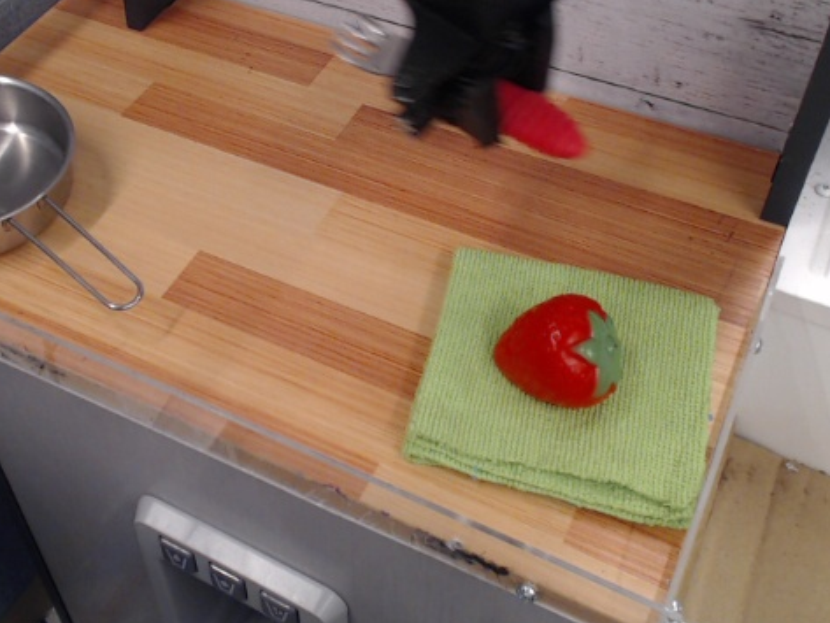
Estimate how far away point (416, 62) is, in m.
0.396
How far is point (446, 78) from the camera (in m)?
0.409
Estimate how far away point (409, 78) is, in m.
0.392
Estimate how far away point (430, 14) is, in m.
0.406
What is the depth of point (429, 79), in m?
0.391
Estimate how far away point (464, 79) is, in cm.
40.6
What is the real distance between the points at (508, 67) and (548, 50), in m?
0.028
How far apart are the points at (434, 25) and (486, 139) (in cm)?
6.2
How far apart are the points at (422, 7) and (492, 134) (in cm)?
6.6
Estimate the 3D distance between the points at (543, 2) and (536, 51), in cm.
2.3
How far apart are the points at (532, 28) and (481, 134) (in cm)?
4.7
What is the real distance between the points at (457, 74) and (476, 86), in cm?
0.9
